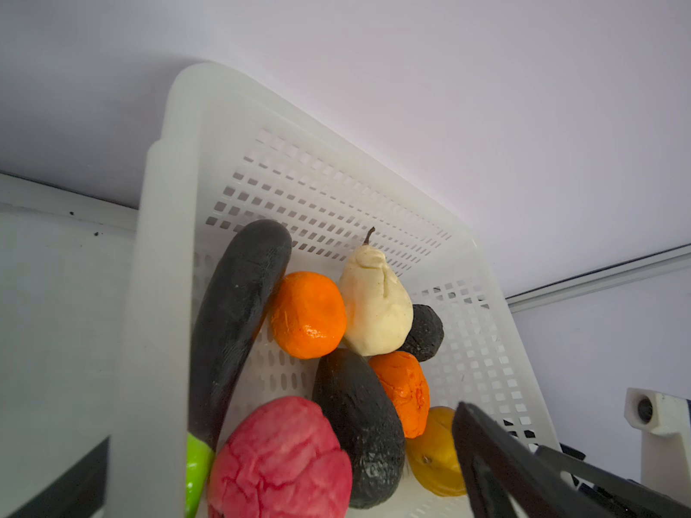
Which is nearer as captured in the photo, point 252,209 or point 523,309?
point 252,209

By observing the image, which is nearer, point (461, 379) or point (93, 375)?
point (93, 375)

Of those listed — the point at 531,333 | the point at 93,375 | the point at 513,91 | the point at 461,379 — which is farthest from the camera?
the point at 531,333

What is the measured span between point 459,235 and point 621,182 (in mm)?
155

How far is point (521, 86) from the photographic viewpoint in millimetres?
183

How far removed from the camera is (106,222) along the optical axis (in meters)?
0.169

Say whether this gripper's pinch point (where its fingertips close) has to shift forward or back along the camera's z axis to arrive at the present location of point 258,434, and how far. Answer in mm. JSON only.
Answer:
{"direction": "forward", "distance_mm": 42}

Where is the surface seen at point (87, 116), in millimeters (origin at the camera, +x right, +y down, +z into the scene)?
(-131, -68, 134)

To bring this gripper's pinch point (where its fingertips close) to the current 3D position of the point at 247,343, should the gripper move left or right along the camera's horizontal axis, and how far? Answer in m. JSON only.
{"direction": "left", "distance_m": 0.044}

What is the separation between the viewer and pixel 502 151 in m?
0.235

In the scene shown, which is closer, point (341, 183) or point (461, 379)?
point (341, 183)

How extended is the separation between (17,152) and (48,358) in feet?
0.347

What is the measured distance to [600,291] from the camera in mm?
651

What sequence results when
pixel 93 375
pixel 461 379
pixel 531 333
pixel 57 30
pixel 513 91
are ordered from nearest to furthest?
1. pixel 57 30
2. pixel 93 375
3. pixel 513 91
4. pixel 461 379
5. pixel 531 333

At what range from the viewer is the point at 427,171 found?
0.238 meters

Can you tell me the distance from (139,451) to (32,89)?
157mm

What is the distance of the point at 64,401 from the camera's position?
126mm

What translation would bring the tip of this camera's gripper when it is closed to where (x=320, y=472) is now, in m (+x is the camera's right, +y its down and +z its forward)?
(-0.001, 0.045, 0.044)

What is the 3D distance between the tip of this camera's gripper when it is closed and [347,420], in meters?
0.104

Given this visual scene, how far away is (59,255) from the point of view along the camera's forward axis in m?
0.143

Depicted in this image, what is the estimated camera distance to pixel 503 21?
14.7 cm

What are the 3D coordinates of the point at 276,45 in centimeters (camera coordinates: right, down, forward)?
(-3.2, -9.2, 13.0)

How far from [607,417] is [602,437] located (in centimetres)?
3.7

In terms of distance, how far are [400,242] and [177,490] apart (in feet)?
0.873

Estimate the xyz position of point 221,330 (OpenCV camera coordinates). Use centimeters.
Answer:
(-6.7, 3.6, 15.0)

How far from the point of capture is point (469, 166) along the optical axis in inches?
9.57

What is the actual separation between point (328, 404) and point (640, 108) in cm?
28.6
